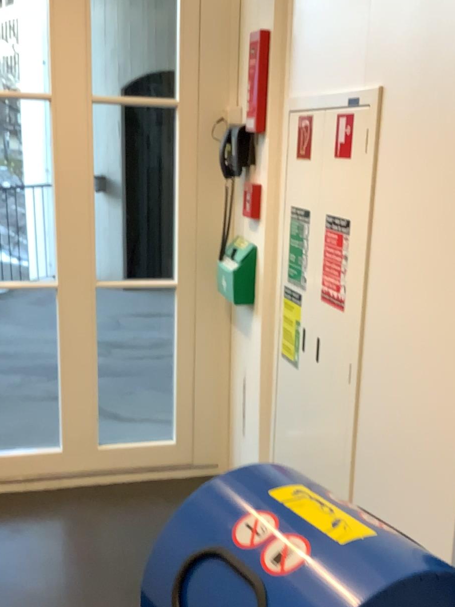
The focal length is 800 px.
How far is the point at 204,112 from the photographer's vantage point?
355 cm

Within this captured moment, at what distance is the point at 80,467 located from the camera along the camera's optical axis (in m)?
3.67

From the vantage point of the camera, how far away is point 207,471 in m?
3.78

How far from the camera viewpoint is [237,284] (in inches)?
134

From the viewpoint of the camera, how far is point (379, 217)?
2279 millimetres

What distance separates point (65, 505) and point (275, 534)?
262 cm

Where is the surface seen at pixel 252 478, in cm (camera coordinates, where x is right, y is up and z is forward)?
(4, -27, 120)

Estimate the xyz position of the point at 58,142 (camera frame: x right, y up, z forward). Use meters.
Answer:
(-0.70, 0.66, 3.38)

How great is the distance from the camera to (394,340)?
2.20 meters

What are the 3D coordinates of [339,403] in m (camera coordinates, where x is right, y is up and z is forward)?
(0.36, -0.33, 2.58)

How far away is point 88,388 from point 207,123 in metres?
1.29

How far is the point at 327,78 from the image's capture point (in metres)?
2.61

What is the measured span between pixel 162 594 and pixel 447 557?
1.03m

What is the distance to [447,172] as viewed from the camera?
1.90m

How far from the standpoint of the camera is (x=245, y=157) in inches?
130

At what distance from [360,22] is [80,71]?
4.72ft
